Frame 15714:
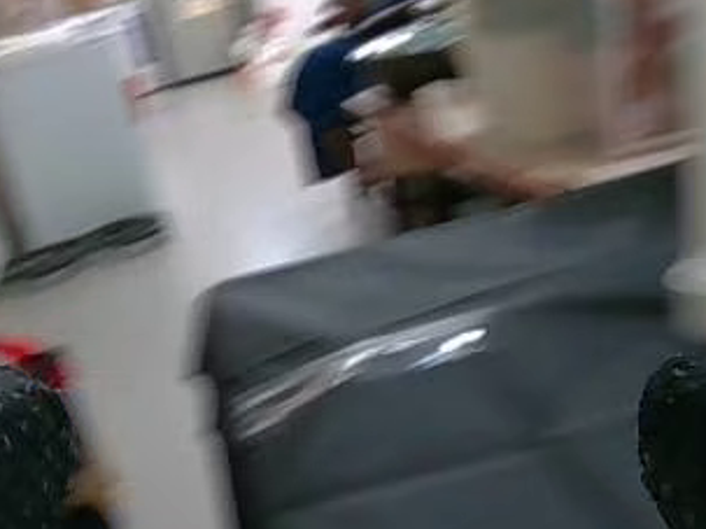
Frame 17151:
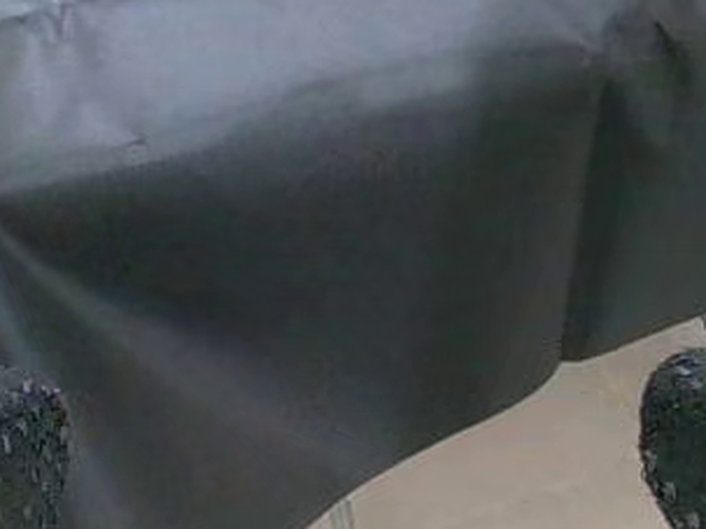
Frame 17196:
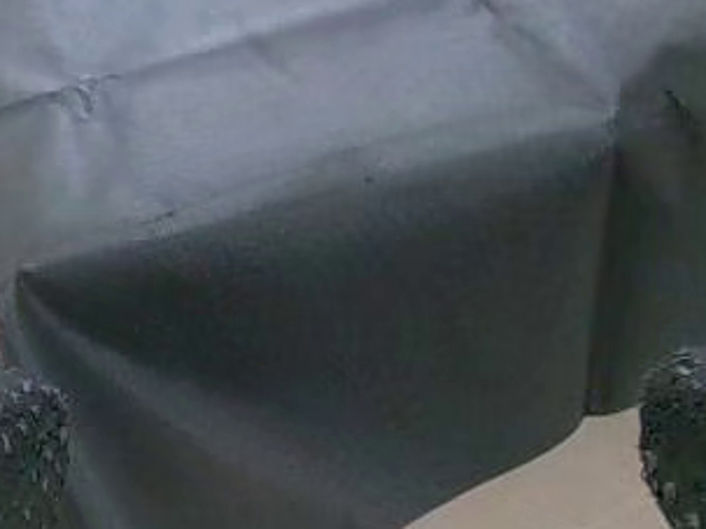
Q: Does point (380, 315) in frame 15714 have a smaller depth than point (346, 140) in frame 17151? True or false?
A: false
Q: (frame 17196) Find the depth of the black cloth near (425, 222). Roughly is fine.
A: 26 centimeters
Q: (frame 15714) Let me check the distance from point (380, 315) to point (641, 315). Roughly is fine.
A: 16 centimeters
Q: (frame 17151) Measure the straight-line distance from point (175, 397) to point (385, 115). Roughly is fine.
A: 9 centimeters
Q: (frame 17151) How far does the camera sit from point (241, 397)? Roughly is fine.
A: 25 centimeters
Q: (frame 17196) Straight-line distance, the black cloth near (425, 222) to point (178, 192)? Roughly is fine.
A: 7 centimeters
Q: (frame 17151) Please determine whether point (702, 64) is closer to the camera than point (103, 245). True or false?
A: false
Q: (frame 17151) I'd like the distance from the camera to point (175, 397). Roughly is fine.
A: 24 centimeters
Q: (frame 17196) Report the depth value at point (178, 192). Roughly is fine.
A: 25 centimeters
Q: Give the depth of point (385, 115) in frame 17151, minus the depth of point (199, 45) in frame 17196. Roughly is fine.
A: -4 centimeters
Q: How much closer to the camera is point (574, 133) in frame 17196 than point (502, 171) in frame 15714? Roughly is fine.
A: 66 centimeters
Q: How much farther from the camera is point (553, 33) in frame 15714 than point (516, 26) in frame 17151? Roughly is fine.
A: 59 centimeters
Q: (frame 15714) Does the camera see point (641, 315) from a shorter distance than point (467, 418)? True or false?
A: false
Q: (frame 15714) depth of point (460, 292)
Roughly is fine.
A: 63 centimeters
